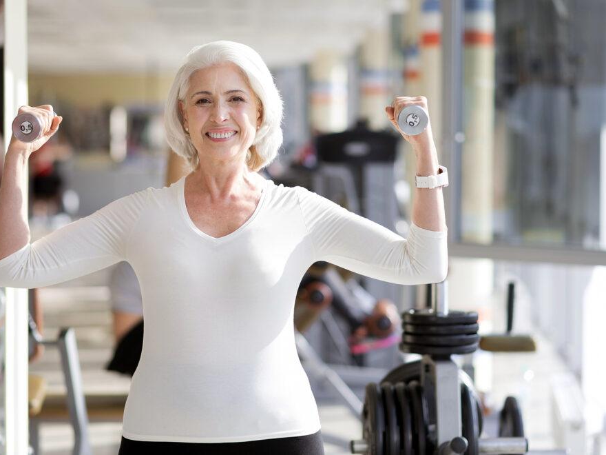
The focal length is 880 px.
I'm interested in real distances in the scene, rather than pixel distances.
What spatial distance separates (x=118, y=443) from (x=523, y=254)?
219 cm

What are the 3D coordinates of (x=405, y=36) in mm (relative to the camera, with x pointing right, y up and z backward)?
(1002, 1873, -8682)

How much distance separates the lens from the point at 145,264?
1.59 m

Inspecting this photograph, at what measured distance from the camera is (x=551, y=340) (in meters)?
6.85

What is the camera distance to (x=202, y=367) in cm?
156

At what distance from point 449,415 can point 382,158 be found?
3.45 meters

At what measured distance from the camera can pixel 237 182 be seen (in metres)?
1.67

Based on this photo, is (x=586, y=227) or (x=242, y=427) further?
(x=586, y=227)

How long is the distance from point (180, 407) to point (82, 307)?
7.13 meters

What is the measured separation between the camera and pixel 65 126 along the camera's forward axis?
23664mm

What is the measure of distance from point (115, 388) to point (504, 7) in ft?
11.0

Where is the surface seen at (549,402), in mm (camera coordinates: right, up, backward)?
(1421, -1008, -5126)

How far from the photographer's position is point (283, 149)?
213 cm

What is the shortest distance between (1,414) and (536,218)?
477 cm

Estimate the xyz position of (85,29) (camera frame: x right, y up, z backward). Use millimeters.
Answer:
(-3263, 2954, -13183)

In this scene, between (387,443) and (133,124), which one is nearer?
(387,443)

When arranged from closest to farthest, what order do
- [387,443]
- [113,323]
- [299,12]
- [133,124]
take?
[387,443]
[113,323]
[299,12]
[133,124]

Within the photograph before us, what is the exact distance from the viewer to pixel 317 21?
12255 mm

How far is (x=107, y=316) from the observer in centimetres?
789

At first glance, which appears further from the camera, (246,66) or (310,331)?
(310,331)

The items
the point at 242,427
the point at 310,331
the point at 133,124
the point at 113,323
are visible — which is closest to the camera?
the point at 242,427

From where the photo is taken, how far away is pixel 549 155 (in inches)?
261

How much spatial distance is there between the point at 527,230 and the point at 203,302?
203 inches
